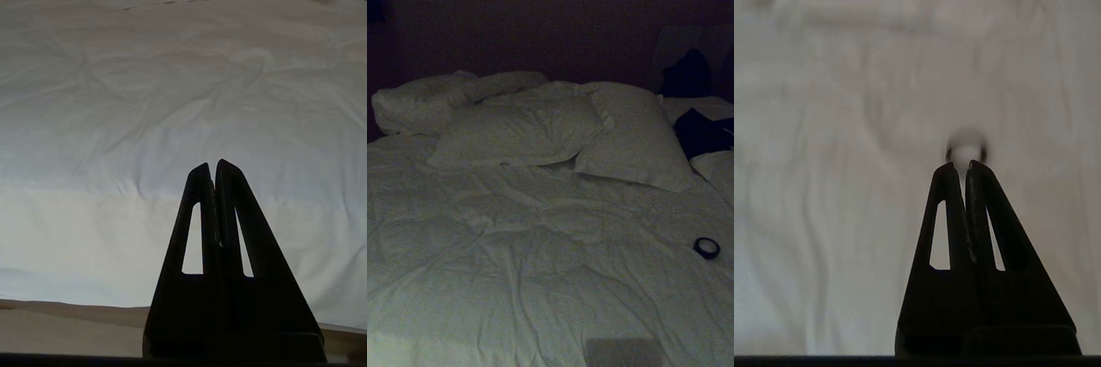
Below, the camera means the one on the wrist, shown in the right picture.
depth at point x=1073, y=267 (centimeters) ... 33.3
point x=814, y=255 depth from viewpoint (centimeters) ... 39.5
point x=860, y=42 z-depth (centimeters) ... 60.6
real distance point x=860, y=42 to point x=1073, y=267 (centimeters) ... 51.4
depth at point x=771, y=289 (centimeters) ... 38.1
